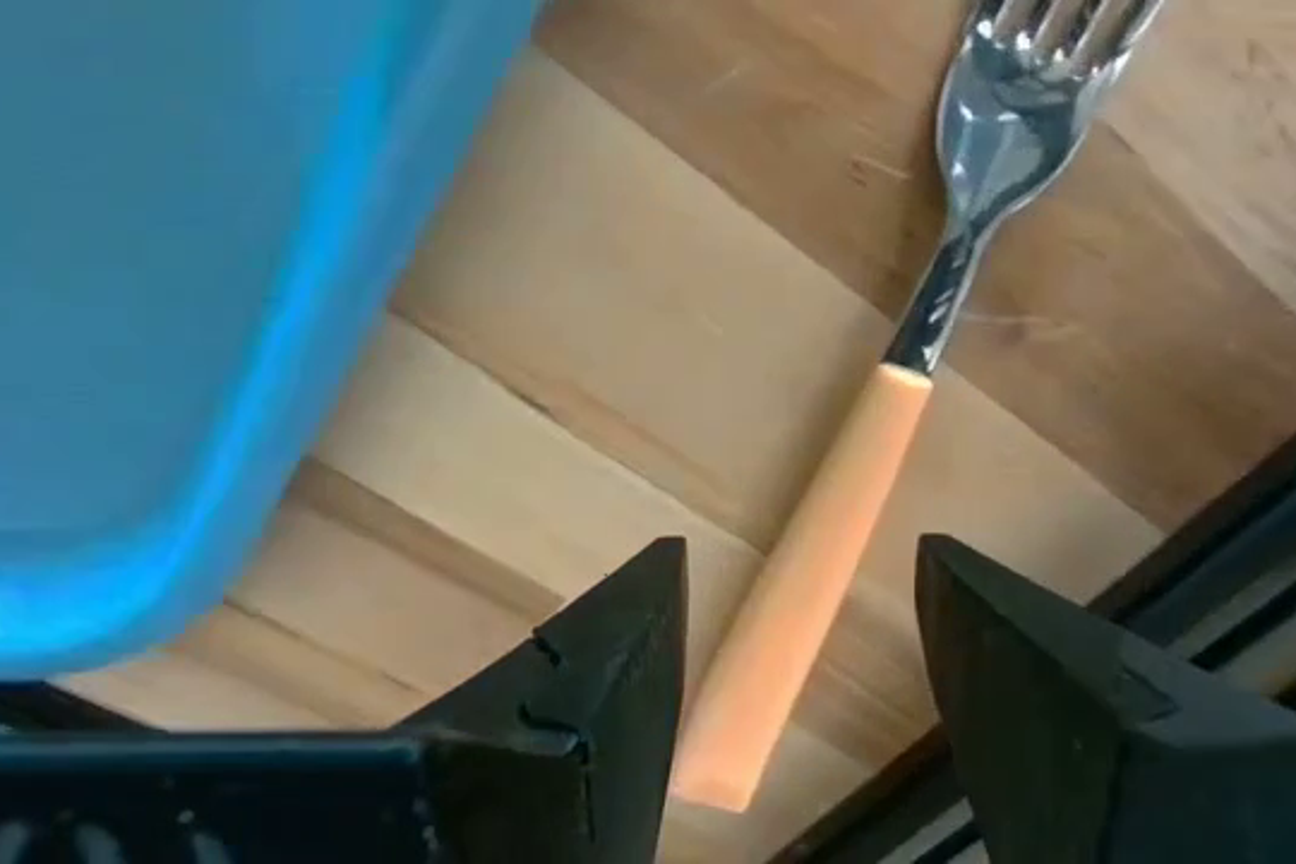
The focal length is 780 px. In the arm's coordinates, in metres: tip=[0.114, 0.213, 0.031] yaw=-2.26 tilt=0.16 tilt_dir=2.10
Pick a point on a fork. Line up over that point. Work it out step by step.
Fork: at (918, 361)
Spot straight below the gripper: (807, 416)
Error right in the picture ≈ 0.018 m
Error up in the picture ≈ 0.014 m
Picture right, in the arm's axes = (cos(yaw), sin(yaw)) = (cos(-2.26), sin(-2.26)) = (-0.636, -0.772)
Picture up, in the arm's axes = (-sin(yaw), cos(yaw)) = (0.772, -0.636)
Move = error right * picture right + error up * picture up = 0.018 * (-0.636, -0.772) + 0.014 * (0.772, -0.636) = (-0.001, -0.023) m
Target = tip + move = (0.114, 0.213) + (-0.001, -0.023) = (0.113, 0.190) m
Distance to move = sqrt((-0.001)^2 + (-0.023)^2) = 0.023 m
Lined up to begin with (within 0.02 m)? 0.023 >= 0.02, so no
